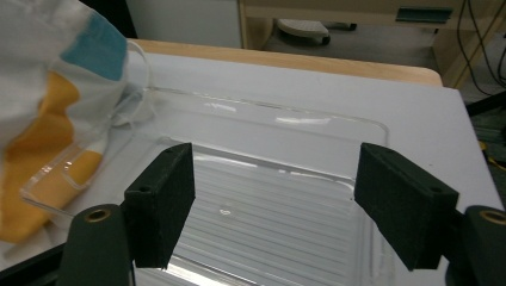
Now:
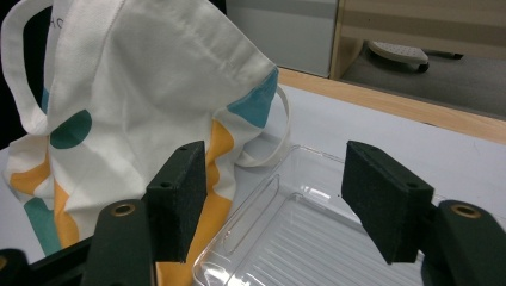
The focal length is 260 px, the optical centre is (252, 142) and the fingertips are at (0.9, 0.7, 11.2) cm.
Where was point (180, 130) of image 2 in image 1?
[10, 81]
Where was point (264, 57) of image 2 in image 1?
[78, 3]
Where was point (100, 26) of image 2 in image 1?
out of view
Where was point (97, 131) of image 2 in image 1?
out of view
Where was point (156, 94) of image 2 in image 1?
out of view
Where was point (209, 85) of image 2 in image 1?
[21, 30]
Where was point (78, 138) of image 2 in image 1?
out of view
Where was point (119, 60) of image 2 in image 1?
out of view
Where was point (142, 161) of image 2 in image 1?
out of view
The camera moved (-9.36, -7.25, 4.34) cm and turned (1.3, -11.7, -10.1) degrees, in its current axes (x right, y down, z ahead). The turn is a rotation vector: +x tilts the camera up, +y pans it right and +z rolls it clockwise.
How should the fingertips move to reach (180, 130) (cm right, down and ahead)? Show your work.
In image 1: (10, 81)
Lens distortion: small
Corrected for the turn = (10, 81) rotated by (-1.3, 11.7, 10.1) degrees = (106, 64)
Disparity in x = 106 − 180 = -74 px
Pixels from centre = 106 − 252 = -146 px
Depth = (focal length × move right − pixels from centre × move ahead) / disparity = (260 × (-9.36) − (-146) × 4.34) / (-74) = (-2433.6 − (-633.64)) / (-74) = -1799.96 / (-74) = 24.3 cm
Right of the camera = (x − centre x) × depth / focal length = (180 − 252) × 24.3 / 260 = -6.7 cm
Down from the camera = (y − centre y) × depth / focal length = (130 − 142) × 24.3 / 260 = -1.1 cm
From the fingertips = (right, down, depth) − fingertips = (-6.7, -1.1, 24.3) − (0.9, 0.7, 11.2) = (-7.6, -1.8, 13.1) cm
Between the fingers? no
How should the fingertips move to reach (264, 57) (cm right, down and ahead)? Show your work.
In image 1: (78, 3)
Lens distortion: small
Corrected for the turn = (78, 3) rotated by (-1.3, 11.7, 10.1) degrees = (170, 2)
Disparity in x = 170 − 264 = -94 px
Pixels from centre = 170 − 252 = -82 px
Depth = (focal length × move right − pixels from centre × move ahead) / disparity = (260 × (-9.36) − (-82) × 4.34) / (-94) = (-2433.6 − (-355.88)) / (-94) = -2077.72 / (-94) = 22.1 cm
Right of the camera = (x − centre x) × depth / focal length = (264 − 252) × 22.1 / 260 = 1.0 cm
Down from the camera = (y − centre y) × depth / focal length = (57 − 142) × 22.1 / 260 = -7.2 cm
From the fingertips = (right, down, depth) − fingertips = (1.0, -7.2, 22.1) − (0.9, 0.7, 11.2) = (0.1, -7.9, 10.9) cm
Between the fingers? no
